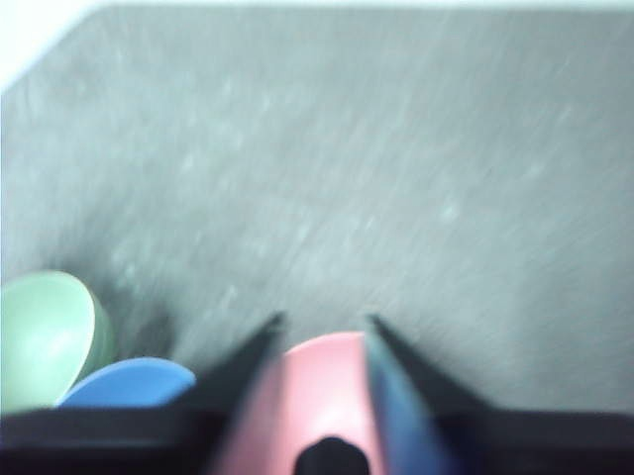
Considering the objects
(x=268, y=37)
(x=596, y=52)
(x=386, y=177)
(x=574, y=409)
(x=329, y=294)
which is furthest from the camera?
(x=268, y=37)

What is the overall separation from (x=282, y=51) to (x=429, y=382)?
24.61 inches

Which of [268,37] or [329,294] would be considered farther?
[268,37]

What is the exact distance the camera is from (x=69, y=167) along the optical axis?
1.953ft

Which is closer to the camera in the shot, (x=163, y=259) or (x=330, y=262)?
(x=330, y=262)

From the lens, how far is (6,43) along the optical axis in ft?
2.541

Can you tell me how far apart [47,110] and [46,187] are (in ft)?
0.580

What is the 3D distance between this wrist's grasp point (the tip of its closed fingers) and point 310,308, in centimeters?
27.2

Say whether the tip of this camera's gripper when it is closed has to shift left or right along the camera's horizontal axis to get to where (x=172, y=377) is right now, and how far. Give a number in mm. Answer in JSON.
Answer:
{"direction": "left", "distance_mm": 112}

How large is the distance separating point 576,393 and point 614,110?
29.5cm

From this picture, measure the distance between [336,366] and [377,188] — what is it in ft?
0.673

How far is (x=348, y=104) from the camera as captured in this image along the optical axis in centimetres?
54.4

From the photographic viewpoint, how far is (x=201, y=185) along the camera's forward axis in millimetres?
520

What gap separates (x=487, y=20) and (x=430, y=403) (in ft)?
2.001

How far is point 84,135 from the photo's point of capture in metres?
0.629

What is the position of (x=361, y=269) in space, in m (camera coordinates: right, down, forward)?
(0.033, 0.031, 0.412)

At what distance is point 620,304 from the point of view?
0.344 meters

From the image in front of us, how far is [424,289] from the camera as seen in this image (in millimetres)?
387

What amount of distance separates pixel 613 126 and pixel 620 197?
9.0 centimetres

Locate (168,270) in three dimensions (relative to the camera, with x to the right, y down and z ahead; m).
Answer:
(-0.161, 0.036, 0.462)

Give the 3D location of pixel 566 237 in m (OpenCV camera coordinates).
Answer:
(0.206, 0.001, 0.384)

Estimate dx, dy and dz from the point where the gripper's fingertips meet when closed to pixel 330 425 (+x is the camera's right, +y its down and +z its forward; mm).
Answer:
(4, 118, 208)

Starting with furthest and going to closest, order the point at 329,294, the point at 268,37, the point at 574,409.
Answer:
the point at 268,37
the point at 329,294
the point at 574,409

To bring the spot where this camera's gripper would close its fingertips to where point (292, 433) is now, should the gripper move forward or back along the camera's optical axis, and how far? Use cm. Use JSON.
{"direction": "forward", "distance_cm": 19.4}

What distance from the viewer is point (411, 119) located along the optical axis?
50.7cm

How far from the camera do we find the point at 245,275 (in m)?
0.437

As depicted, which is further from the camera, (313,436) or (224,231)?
(224,231)
